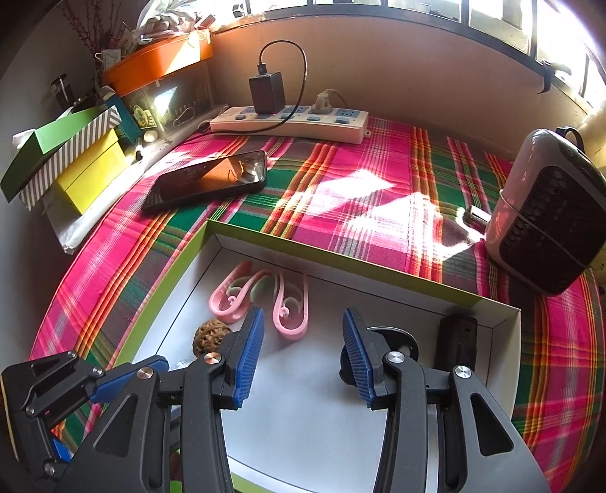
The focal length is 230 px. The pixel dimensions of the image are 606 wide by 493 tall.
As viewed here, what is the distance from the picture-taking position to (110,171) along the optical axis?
1.019ft

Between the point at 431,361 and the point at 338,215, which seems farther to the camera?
the point at 338,215

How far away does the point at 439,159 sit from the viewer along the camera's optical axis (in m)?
0.26

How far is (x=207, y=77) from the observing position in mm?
393

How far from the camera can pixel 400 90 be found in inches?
12.25

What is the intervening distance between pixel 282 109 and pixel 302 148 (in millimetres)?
106

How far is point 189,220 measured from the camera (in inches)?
8.76

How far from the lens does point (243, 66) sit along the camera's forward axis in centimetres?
37.6

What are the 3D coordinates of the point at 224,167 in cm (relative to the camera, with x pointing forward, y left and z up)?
(25.5, 9.1, 10.3)

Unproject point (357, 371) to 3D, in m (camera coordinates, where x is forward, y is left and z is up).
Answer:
(0.083, -0.022, -0.047)

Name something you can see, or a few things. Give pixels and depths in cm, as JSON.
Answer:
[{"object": "walnut", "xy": [210, 336], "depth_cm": 12.7}, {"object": "white power strip", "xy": [292, 123], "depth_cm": 29.2}, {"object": "black block", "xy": [456, 338], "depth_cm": 11.4}, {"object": "black charger", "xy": [267, 93], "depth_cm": 28.3}, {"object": "dark phone", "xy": [208, 180], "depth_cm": 24.3}]

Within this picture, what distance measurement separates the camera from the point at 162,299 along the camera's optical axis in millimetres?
141

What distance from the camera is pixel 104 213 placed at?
0.901 feet

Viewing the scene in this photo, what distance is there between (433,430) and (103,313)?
294mm

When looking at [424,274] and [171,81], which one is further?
[171,81]

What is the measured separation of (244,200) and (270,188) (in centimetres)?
3.1

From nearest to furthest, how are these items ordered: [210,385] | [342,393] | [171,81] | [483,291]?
[210,385]
[342,393]
[483,291]
[171,81]

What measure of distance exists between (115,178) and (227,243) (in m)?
0.36
